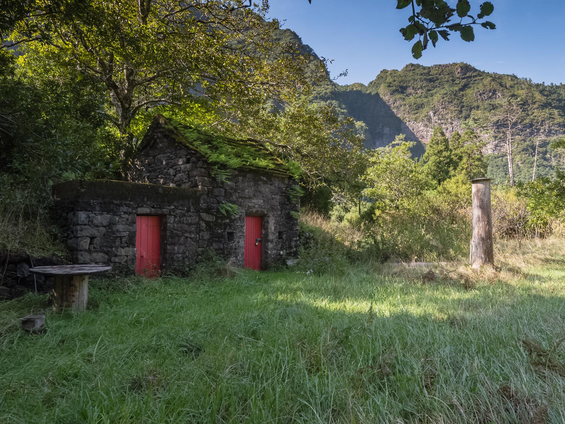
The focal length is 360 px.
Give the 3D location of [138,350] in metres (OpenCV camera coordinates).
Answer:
(-1.44, 1.38, 3.49)

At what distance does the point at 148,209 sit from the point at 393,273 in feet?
20.1

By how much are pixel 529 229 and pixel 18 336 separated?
51.3 ft

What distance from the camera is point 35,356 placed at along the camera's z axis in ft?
10.3

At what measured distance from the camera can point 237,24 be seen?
10948mm

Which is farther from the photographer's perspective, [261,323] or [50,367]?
[261,323]

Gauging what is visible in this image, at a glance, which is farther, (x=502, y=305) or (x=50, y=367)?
(x=502, y=305)

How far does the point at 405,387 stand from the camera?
102 inches

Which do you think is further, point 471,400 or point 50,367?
point 50,367

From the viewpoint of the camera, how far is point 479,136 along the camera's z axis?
117 feet

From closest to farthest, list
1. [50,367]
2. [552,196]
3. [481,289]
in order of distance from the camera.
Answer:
1. [50,367]
2. [481,289]
3. [552,196]

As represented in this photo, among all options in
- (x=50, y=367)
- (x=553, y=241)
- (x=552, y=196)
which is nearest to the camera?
(x=50, y=367)

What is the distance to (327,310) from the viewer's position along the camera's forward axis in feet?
16.2

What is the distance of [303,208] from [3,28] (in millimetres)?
15959

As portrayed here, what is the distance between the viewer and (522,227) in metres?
13.8

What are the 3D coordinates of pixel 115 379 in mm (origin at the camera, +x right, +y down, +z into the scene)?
(-1292, 1292, 2689)

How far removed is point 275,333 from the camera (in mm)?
3799

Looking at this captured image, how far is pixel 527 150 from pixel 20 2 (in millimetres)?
62896

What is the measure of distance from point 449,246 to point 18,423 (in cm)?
1213

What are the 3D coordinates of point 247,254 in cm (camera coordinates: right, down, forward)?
(-102, 123, 1015)

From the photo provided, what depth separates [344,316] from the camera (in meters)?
4.53

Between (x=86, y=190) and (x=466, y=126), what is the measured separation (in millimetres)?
37860

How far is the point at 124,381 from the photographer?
2704mm
